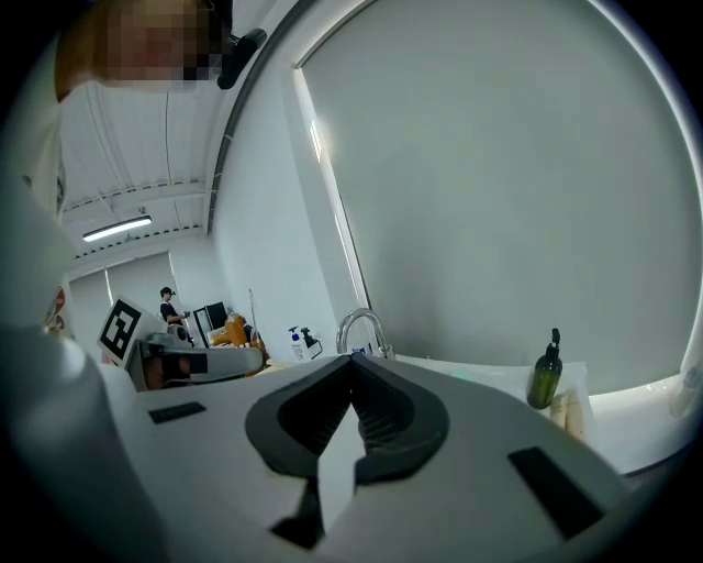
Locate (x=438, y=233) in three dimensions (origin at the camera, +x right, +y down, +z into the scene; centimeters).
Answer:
(29.7, -15.0, 51.3)

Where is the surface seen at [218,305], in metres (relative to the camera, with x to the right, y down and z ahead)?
(-2.776, 0.569, 2.903)

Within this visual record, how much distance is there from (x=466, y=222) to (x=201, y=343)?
12.901ft

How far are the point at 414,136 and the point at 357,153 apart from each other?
256 millimetres

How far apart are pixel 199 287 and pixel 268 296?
3301 mm

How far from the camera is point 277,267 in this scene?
36.46 inches

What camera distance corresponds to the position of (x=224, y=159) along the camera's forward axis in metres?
1.454

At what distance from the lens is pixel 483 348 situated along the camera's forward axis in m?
0.489

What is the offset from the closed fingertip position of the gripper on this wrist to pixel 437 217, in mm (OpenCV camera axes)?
(297, -256, 393)

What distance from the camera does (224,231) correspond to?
1.898 meters

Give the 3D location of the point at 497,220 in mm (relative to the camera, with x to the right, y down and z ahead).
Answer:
(432, -170, 382)

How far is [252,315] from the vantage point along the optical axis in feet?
5.802

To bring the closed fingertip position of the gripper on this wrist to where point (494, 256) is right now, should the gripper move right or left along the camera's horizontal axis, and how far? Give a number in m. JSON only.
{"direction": "right", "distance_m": 0.449}

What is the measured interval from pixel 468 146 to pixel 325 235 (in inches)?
24.01

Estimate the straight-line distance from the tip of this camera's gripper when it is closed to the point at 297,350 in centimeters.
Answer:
67.0

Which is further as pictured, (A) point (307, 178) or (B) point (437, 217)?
(A) point (307, 178)

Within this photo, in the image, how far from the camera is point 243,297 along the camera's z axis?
73.83 inches

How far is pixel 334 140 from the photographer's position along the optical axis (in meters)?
0.665

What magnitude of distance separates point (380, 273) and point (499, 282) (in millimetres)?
450

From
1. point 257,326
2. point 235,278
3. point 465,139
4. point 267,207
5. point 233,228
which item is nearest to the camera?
point 465,139

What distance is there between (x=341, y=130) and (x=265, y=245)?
0.781 m

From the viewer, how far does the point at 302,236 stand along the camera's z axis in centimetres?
68.3

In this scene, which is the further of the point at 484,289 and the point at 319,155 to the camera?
the point at 319,155

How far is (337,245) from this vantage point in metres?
0.737

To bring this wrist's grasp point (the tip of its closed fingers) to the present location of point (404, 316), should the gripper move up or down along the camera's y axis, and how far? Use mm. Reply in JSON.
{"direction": "down", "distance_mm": 113}

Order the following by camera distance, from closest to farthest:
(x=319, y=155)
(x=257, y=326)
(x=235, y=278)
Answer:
1. (x=319, y=155)
2. (x=257, y=326)
3. (x=235, y=278)

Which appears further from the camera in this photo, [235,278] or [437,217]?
[235,278]
